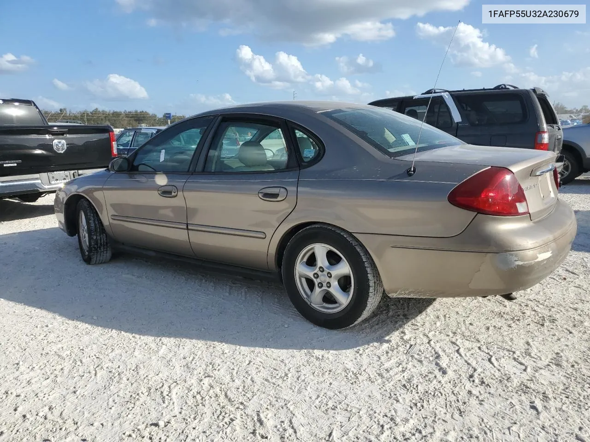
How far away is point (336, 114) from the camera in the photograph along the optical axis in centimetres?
341

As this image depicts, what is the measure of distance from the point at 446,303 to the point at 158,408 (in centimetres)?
219

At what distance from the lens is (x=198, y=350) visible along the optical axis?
299 centimetres

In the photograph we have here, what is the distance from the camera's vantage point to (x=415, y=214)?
272cm

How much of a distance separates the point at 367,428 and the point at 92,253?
11.9 feet

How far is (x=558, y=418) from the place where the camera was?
85.7 inches

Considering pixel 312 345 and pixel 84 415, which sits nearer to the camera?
pixel 84 415

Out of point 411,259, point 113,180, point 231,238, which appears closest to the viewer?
point 411,259

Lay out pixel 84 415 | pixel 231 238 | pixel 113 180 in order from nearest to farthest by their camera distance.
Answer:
pixel 84 415 < pixel 231 238 < pixel 113 180

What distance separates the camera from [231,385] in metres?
2.59

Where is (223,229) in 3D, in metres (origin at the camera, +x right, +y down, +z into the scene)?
(-0.55, 0.07, 3.62)

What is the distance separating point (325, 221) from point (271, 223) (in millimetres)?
464

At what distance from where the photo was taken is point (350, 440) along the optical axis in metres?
2.11

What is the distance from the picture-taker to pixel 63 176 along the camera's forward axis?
291 inches

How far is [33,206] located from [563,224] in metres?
8.84

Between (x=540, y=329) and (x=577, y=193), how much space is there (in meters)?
6.65

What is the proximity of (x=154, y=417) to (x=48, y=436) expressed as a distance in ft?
1.57

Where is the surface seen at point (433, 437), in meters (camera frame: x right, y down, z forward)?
(0.62, 0.96, 2.10)

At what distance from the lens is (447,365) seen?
2688mm

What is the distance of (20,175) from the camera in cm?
692

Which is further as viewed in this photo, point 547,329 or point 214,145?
point 214,145

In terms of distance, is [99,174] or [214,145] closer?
[214,145]

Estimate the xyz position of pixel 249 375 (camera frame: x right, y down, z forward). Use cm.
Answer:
(-26, 88, 268)
